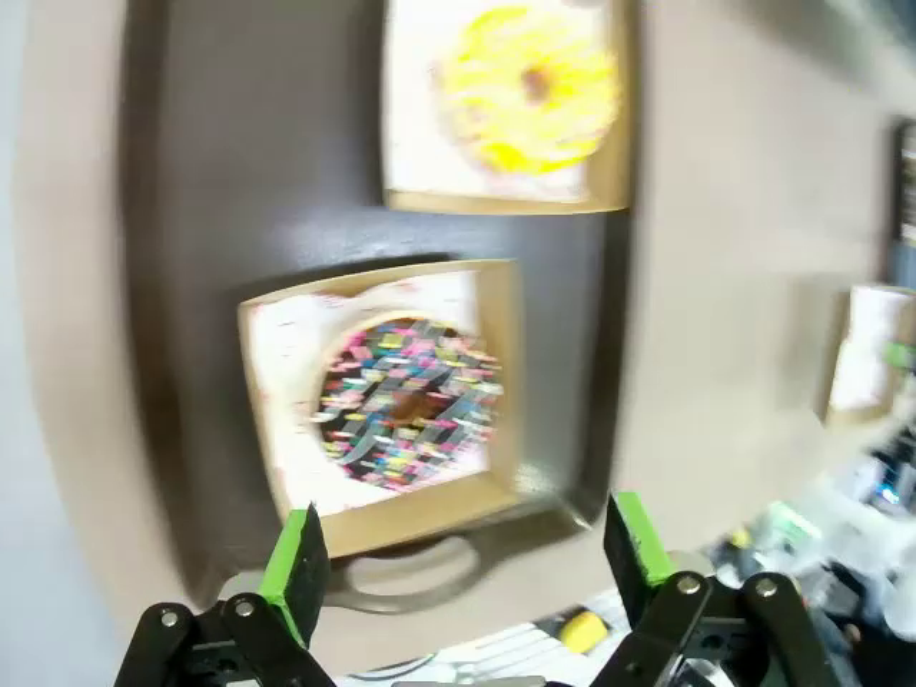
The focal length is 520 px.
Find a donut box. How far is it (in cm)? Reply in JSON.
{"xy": [382, 372], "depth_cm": 24.1}
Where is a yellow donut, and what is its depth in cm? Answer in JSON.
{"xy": [530, 86], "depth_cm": 23.9}
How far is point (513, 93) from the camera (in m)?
0.236
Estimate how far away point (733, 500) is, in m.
0.466
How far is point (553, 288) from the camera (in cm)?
31.4
